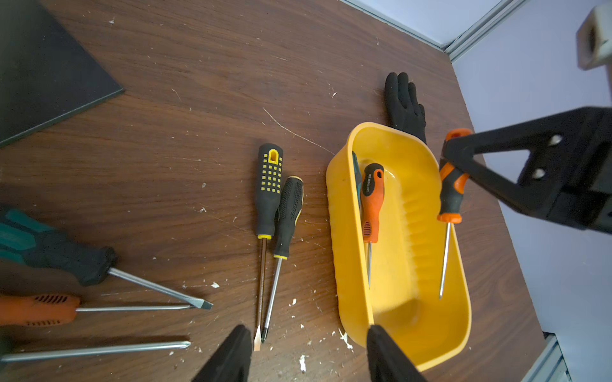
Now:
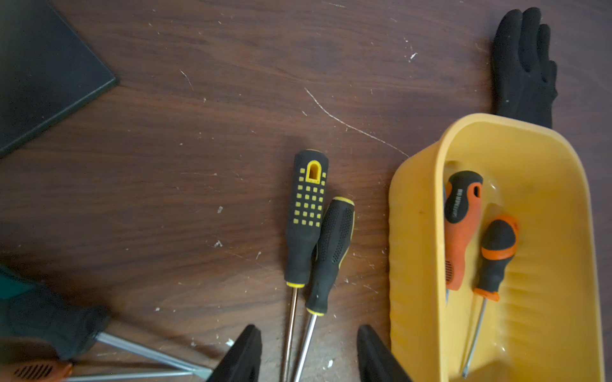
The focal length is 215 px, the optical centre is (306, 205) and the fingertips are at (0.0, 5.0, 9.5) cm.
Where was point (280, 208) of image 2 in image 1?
[249, 185]
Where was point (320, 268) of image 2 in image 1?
[282, 224]
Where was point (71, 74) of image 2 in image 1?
[88, 83]
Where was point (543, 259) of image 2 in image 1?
[426, 220]
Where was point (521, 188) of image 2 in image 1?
[409, 178]
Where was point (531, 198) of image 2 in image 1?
[415, 183]
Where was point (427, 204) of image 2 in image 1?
[346, 175]
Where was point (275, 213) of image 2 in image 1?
[246, 189]
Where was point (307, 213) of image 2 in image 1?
[270, 183]
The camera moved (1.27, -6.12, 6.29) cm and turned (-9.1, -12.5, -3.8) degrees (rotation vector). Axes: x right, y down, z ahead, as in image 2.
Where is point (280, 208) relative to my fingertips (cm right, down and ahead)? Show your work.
Same point in image 1: (249, 185)
Lens distortion: small
With the camera's turn undone = (249, 185) rotated by (9.1, 12.5, 3.8) degrees = (299, 149)
Parallax in y = 149 - 208 = -59 px
Pixels from centre = 149 - 205 = -56 px
Depth = (focal length * move down - pixels from centre * move ahead) / parallax = (215 * (-6.12) - (-56) * 6.29) / (-59) = (-1315.8 - (-352.24)) / (-59) = -963.56 / (-59) = 16.3 cm
Right of the camera = (x - centre x) * depth / focal length = (280 - 306) * 16.3 / 215 = -2.0 cm
Down from the camera = (y - centre y) * depth / focal length = (208 - 205) * 16.3 / 215 = 0.2 cm
From the fingertips = (right, down, depth) - fingertips = (-2.0, 0.2, 16.3) - (0.0, 5.0, 9.5) = (-2.0, -4.8, 6.8) cm
Between the fingers? no
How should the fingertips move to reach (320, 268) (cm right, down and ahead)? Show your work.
Same point in image 1: (282, 224)
Lens distortion: small
With the camera's turn undone = (282, 224) rotated by (9.1, 12.5, 3.8) degrees = (329, 190)
Parallax in y = 190 - 268 = -78 px
Pixels from centre = 190 - 205 = -15 px
Depth = (focal length * move down - pixels from centre * move ahead) / parallax = (215 * (-6.12) - (-15) * 6.29) / (-78) = (-1315.8 - (-94.35)) / (-78) = -1221.45 / (-78) = 15.7 cm
Right of the camera ~ 1.0 cm
Down from the camera ~ 4.3 cm
From the fingertips = (right, down, depth) - fingertips = (1.0, 4.3, 15.7) - (0.0, 5.0, 9.5) = (1.0, -0.7, 6.2) cm
Between the fingers? no
